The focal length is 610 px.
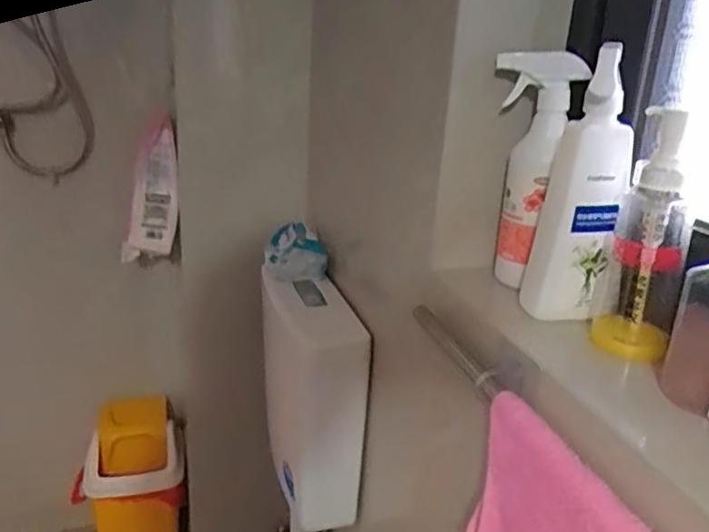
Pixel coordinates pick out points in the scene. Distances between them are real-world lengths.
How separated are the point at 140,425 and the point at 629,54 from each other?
128.2 cm

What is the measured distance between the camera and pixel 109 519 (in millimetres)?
1423

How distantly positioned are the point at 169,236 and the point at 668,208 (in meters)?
1.00

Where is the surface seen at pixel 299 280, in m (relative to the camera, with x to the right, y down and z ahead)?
(-0.095, 0.025, 1.072)

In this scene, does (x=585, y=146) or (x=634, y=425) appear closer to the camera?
(x=634, y=425)

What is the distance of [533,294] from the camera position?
579 mm

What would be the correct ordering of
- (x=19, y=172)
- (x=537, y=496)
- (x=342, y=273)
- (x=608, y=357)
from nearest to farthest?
(x=537, y=496)
(x=608, y=357)
(x=342, y=273)
(x=19, y=172)

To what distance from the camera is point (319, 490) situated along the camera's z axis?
39.17 inches

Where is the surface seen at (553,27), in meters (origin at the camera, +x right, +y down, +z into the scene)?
(0.230, -0.274, 0.702)

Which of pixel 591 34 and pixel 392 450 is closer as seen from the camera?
pixel 591 34

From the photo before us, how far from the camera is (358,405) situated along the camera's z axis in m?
0.96

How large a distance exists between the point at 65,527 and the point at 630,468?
1585 mm

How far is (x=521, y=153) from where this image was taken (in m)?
0.63

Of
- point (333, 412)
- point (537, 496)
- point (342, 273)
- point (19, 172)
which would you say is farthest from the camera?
point (19, 172)

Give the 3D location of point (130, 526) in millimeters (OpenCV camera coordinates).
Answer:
(-516, 601, 1427)

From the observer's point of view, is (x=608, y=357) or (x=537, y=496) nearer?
(x=537, y=496)

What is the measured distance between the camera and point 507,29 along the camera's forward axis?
2.153ft

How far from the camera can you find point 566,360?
0.54 meters

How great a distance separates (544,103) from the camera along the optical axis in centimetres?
61.5

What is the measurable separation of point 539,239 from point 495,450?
0.20 metres

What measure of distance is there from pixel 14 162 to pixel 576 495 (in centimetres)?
128.9

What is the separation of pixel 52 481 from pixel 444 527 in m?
1.14

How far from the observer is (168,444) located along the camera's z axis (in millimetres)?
1478
